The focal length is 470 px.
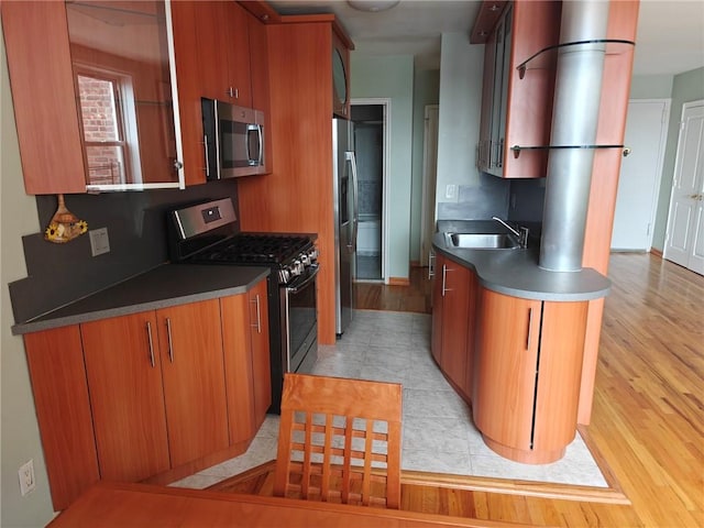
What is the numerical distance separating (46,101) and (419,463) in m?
2.22

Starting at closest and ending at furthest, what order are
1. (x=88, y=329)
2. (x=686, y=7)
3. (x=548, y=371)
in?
(x=88, y=329) → (x=548, y=371) → (x=686, y=7)

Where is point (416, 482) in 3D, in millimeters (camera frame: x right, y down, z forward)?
(302, 1023, 2225)

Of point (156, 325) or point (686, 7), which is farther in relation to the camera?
point (686, 7)

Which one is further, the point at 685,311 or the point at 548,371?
the point at 685,311

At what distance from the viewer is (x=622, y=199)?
23.4 ft

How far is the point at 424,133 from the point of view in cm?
616

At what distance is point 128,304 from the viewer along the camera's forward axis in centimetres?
196

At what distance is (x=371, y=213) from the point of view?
23.1 ft

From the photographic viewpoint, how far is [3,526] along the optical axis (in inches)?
67.0

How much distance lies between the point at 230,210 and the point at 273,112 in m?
0.82

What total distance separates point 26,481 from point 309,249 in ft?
6.47

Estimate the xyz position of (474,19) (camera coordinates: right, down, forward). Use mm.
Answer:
(911, -1818, 3525)

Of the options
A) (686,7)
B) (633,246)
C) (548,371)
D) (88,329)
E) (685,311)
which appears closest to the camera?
(88,329)

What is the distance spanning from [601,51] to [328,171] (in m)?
1.93

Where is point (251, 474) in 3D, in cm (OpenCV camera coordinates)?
(-48, 101, 228)

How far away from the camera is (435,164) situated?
6.10m

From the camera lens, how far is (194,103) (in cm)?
231

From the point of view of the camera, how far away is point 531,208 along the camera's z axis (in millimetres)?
3314

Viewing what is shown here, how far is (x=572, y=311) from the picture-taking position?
215 cm

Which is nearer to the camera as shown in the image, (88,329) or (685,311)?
(88,329)

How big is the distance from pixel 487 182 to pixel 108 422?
336 cm

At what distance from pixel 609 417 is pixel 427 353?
1308 millimetres
